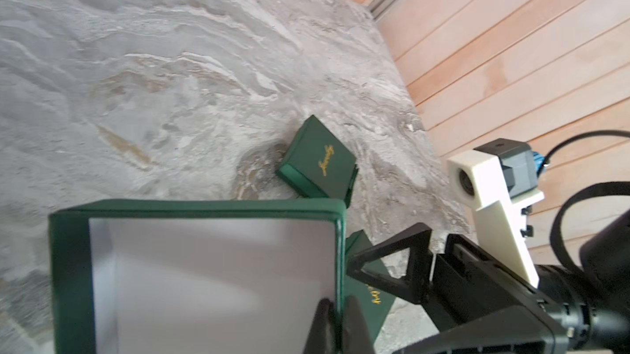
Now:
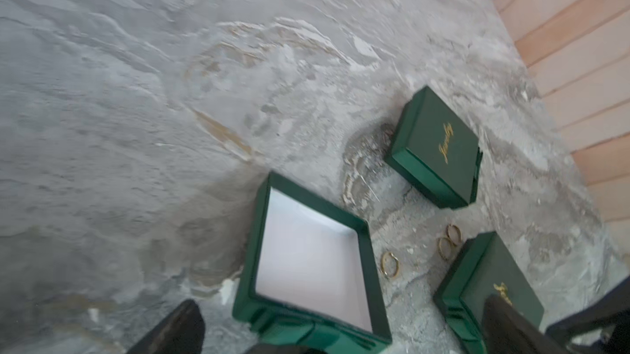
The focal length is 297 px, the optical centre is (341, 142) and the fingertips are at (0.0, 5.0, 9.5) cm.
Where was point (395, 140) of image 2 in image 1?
[284, 157]
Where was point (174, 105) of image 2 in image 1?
[77, 120]
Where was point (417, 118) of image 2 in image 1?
[301, 140]
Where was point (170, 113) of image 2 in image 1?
[73, 126]
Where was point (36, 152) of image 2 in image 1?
out of view
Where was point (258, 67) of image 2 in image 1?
[162, 92]
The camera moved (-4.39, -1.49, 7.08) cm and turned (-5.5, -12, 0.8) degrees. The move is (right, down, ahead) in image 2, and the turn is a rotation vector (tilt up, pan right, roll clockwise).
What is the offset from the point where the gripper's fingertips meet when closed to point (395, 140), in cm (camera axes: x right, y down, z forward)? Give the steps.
Match in image 1: (284, 157)
Lens distortion: small
With the camera's turn undone = (284, 157) rotated by (5.5, 12, -0.8) degrees = (347, 129)
Disparity in x = 347 - 395 = -48 px
Pixels from centre = 347 - 341 = 6 px
Depth = (focal length · move right - pixels from centre · move ahead) / disparity = (297 · (-4.39) - 6 · 7.08) / (-48) = (-1303.83 - 42.48) / (-48) = -1346.31 / (-48) = 28.0 cm
Right of the camera = (x - centre x) · depth / focal length = (395 - 341) · 28.0 / 297 = 5.1 cm
Down from the camera = (y - centre y) · depth / focal length = (140 - 142) · 28.0 / 297 = -0.2 cm
From the fingertips = (right, down, depth) - fingertips = (5.1, -0.2, 28.0) - (0.0, 5.0, 9.5) = (5.1, -5.2, 18.5) cm
Between the fingers? no
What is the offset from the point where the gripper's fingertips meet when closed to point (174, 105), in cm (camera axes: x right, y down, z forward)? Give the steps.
Match in image 1: (77, 120)
Lens distortion: small
With the camera's turn undone = (77, 120) rotated by (5.5, 12, -0.8) degrees = (170, 99)
Disparity in y = 99 - 105 = -6 px, too small to triangulate
Estimated depth ≈ 19.5 cm
Right of the camera = (x - centre x) · depth / focal length = (174 - 341) · 19.5 / 297 = -11.0 cm
Down from the camera = (y - centre y) · depth / focal length = (105 - 142) · 19.5 / 297 = -2.4 cm
From the fingertips = (right, down, depth) - fingertips = (-11.0, -2.4, 19.5) - (0.0, 5.0, 9.5) = (-11.0, -7.4, 10.0) cm
Between the fingers? no
